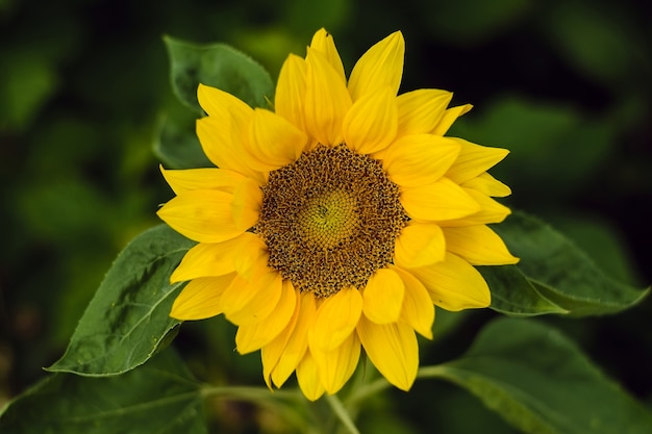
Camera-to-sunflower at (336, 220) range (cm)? 52
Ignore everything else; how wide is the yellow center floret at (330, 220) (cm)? 6
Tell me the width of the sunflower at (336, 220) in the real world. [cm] 12
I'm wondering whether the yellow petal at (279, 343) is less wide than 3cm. yes
